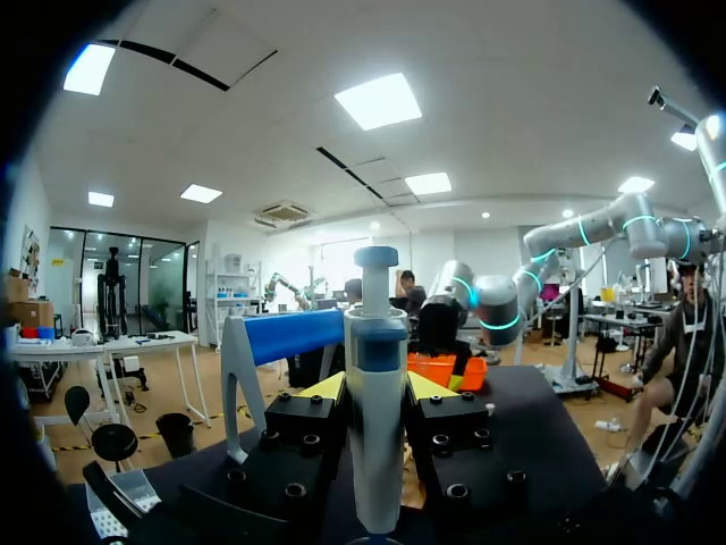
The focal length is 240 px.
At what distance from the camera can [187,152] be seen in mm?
1804

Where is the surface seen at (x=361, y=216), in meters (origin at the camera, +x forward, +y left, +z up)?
(4.481, 0.260, 1.300)

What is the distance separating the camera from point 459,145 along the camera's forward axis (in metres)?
2.264

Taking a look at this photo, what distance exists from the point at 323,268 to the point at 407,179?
379.6cm

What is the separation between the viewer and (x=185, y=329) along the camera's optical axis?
4376 mm

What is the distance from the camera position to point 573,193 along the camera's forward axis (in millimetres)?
2884

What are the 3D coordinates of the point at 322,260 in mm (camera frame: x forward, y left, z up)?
(6302, 1389, 631)

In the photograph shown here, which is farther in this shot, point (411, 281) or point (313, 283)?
point (313, 283)

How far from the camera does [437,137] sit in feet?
7.071

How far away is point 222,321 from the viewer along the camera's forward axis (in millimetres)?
3897

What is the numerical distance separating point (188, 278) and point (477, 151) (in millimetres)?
6256

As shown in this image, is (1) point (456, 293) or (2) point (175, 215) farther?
(2) point (175, 215)

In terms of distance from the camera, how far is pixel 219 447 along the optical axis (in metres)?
0.311

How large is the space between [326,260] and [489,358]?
488.9 cm

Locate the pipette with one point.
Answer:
[376, 420]

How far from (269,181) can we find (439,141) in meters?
2.288

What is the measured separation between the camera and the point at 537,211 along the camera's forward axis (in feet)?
12.335

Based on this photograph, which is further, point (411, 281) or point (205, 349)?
point (205, 349)
